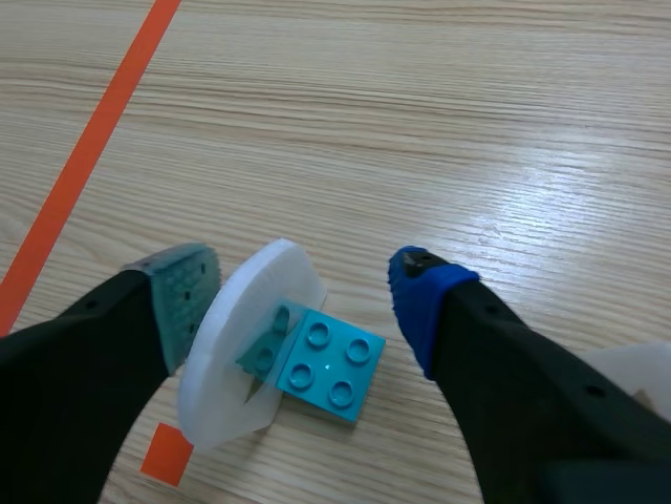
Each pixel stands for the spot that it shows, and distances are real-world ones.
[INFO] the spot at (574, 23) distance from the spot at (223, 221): 21 centimetres
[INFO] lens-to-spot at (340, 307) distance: 18 centimetres
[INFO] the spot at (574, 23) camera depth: 22 centimetres
